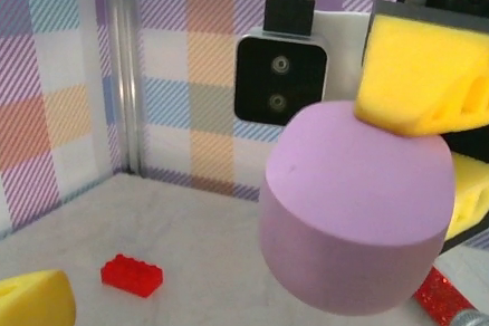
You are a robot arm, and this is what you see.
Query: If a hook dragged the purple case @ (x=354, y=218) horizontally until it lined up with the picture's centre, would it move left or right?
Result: left
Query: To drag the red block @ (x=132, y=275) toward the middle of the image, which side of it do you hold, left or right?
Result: right
